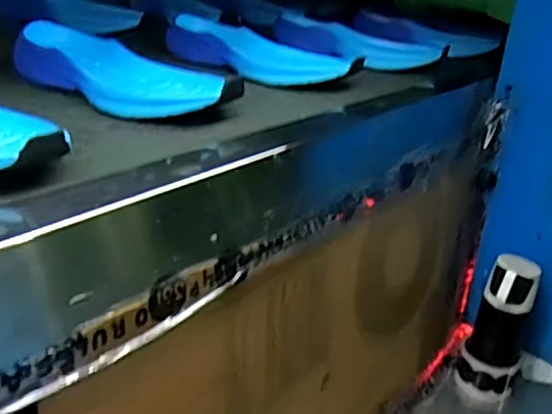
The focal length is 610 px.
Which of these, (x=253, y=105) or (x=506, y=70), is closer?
(x=253, y=105)

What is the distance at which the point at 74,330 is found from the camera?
37.7cm

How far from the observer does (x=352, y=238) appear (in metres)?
0.620

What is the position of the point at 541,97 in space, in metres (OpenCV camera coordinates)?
(0.351, -0.145, 0.781)

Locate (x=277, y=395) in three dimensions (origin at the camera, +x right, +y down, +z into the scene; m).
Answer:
(0.002, 0.175, 0.573)

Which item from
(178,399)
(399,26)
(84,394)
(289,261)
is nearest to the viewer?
(84,394)

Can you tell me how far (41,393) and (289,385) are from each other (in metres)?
0.276

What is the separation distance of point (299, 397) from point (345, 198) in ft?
0.667

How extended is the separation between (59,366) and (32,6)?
610 mm

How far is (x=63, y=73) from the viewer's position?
56.5 cm

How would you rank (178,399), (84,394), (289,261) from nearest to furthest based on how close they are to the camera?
(84,394) → (178,399) → (289,261)

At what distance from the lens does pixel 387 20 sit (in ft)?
3.128

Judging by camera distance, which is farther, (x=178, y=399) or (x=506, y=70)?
(x=506, y=70)

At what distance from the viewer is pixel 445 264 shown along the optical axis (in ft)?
2.820

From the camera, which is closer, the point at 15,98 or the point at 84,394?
the point at 84,394

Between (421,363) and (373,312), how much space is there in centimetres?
21.3

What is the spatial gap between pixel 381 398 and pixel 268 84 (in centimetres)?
41.9

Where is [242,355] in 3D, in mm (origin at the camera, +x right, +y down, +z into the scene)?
(-27, 124, 518)

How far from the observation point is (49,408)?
38.3cm

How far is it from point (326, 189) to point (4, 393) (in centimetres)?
31.6

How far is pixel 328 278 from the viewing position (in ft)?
1.962

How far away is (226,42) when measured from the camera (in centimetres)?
70.1

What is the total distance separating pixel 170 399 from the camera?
18.41 inches
